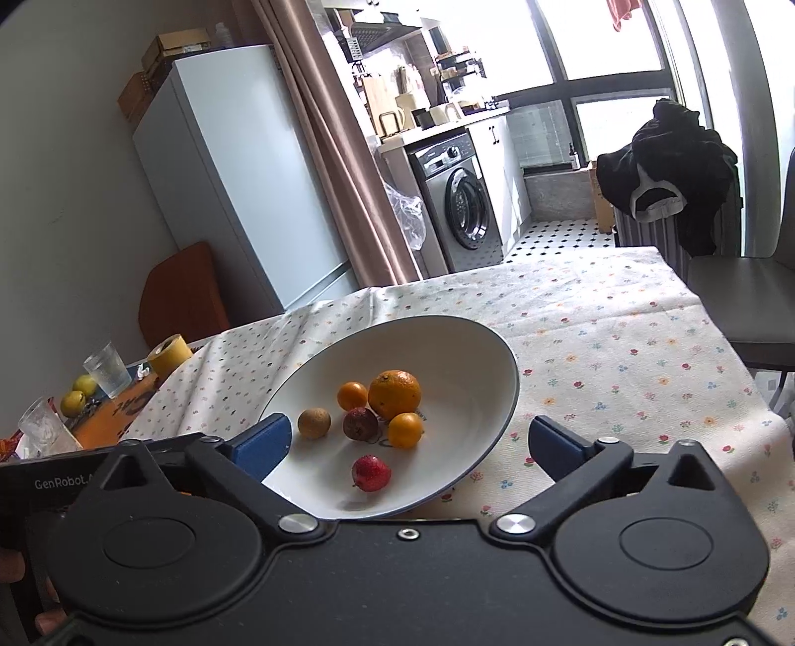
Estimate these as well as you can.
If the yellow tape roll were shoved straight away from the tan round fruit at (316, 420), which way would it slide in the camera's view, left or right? left
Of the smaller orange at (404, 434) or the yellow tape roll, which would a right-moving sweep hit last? the smaller orange
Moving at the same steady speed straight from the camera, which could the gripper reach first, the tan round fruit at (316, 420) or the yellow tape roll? the tan round fruit
